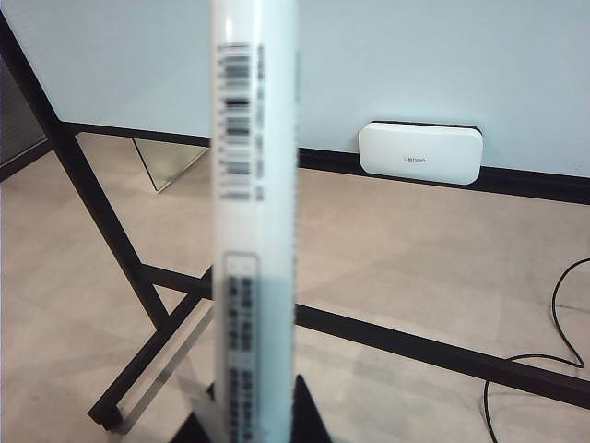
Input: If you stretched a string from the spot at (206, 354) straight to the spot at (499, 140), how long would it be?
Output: ~99.0 cm
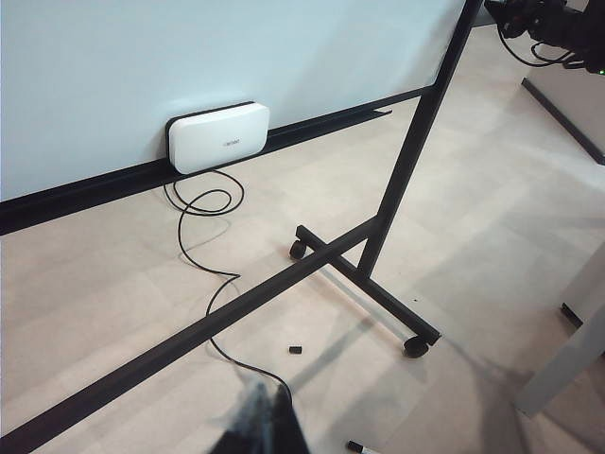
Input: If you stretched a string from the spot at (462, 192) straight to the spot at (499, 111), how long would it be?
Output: ~114.5 cm
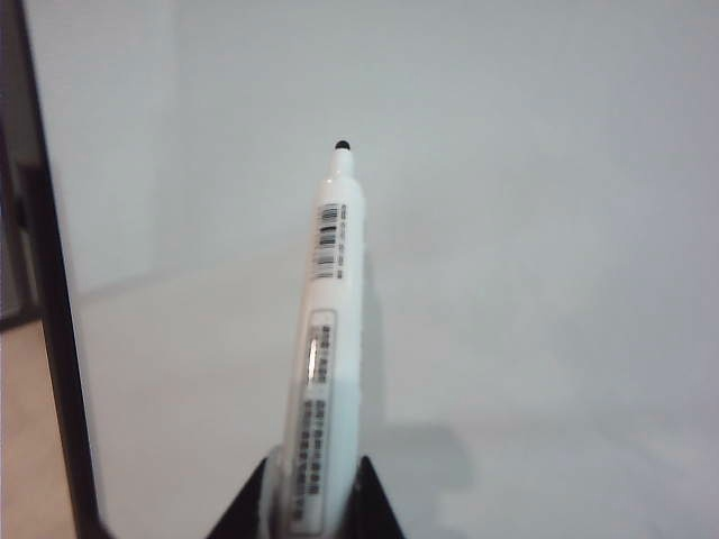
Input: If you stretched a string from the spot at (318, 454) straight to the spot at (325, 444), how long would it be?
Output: ~0.2 cm
